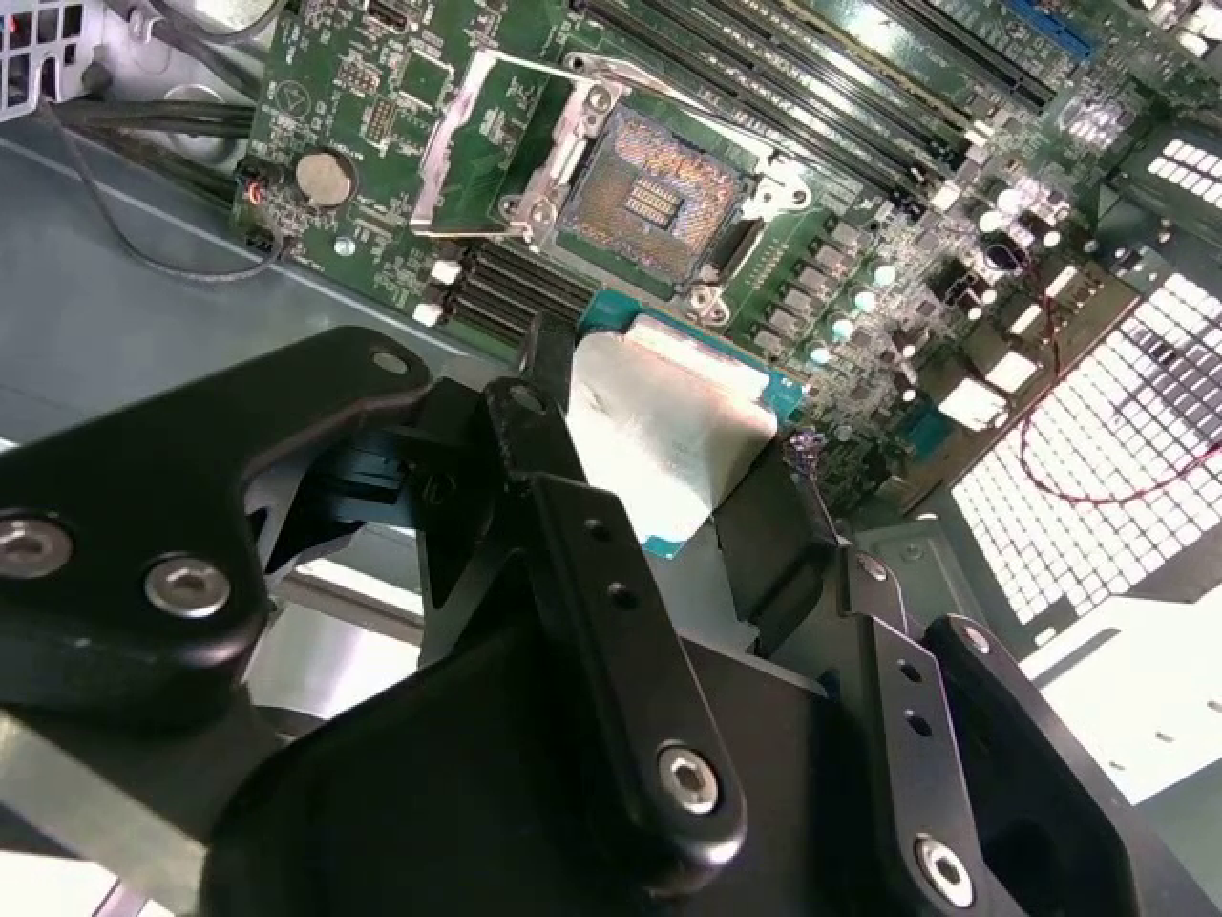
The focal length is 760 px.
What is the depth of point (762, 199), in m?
0.28
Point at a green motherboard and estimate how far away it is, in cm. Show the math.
Location: (833, 182)
Edges: (289, 254), (1089, 254)
Size in pixels = 1089 - 289 = 800 px
Physical size ≈ 31.4 cm
Distance = focal length · physical size / size in pixels = 760 · 31.4 / 800 = 29.8 cm
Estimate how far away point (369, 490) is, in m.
0.11
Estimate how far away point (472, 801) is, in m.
0.06
